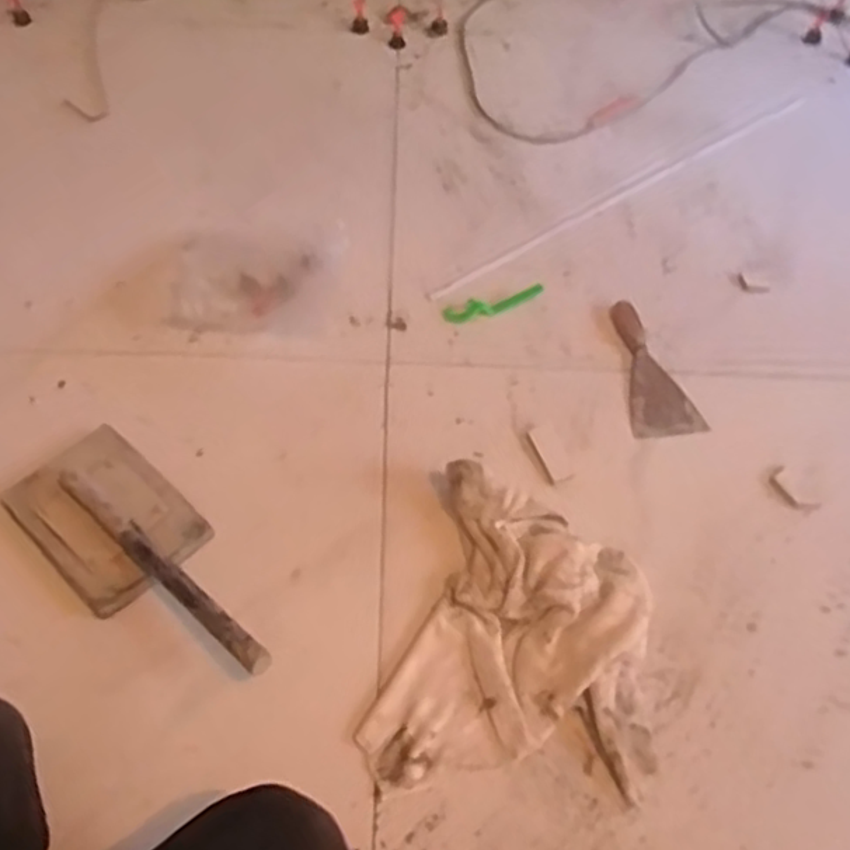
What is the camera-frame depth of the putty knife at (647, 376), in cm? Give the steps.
Edges: (615, 302), (697, 433)
Actual size across the view ~ 19.7 cm
Apparent size = sqrt((697 - 615)**2 + (433 - 302)**2) = 155 px
Focal length ~ 850 px
Depth = focal length * actual size / apparent size = 850 * 19.7 / 155 = 108.0 cm
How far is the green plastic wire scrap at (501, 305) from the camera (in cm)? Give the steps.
Edges: (442, 315), (542, 291)
Actual size across the view ~ 13.9 cm
Apparent size = sqrt((542 - 442)**2 + (315 - 291)**2) = 103 px
Depth = focal length * actual size / apparent size = 850 * 13.9 / 103 = 114.7 cm
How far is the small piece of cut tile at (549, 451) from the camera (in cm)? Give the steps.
Edges: (533, 425), (563, 482)
Actual size across the view ~ 7.7 cm
Apparent size = sqrt((563 - 533)**2 + (482 - 425)**2) = 64 px
Depth = focal length * actual size / apparent size = 850 * 7.7 / 64 = 102.3 cm
